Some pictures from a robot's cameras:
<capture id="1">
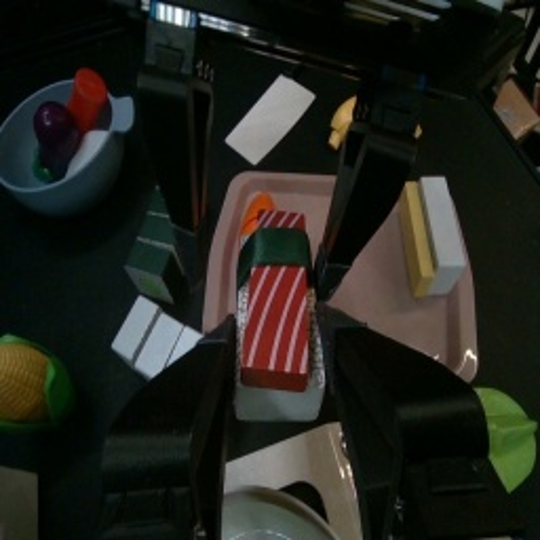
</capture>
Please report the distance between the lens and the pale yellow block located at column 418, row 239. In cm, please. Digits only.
27.2
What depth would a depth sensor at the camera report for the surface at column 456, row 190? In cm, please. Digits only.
33.4
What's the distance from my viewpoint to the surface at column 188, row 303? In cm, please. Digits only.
30.4
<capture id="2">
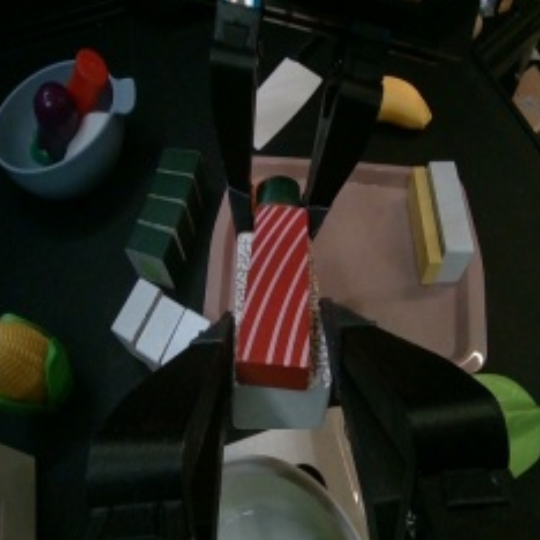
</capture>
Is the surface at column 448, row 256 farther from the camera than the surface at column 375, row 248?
No
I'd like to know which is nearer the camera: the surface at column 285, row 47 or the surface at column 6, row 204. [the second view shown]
surface at column 6, row 204
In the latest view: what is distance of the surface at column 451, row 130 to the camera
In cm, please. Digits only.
37.7
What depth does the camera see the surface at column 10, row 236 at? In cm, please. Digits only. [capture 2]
36.4
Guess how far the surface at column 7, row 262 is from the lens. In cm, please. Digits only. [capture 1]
33.8
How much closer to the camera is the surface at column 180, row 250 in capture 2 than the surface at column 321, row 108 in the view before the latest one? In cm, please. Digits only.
7.5
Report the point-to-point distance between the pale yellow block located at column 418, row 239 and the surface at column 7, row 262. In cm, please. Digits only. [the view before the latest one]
40.0
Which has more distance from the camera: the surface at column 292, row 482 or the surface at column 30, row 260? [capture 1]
surface at column 30, row 260
